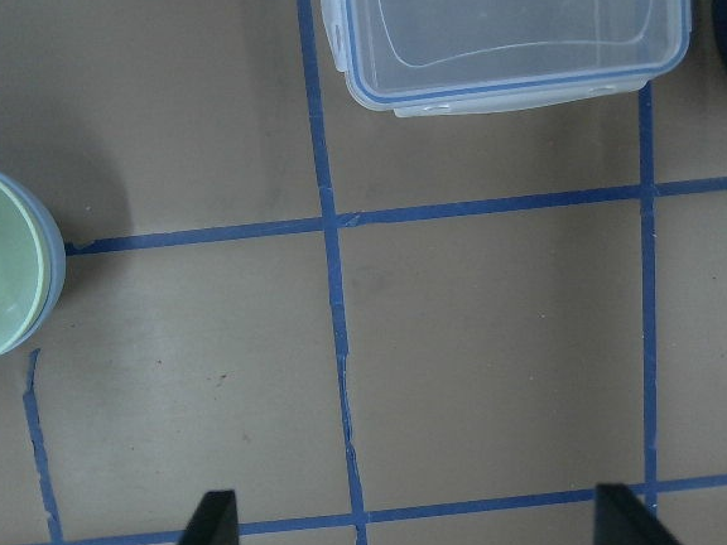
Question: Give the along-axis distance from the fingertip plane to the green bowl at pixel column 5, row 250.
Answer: 26.4 centimeters

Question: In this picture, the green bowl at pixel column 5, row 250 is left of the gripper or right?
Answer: left

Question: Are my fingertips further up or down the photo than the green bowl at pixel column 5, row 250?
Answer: down

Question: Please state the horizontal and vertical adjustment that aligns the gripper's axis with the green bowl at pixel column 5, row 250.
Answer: 27.5 centimeters left / 5.9 centimeters up

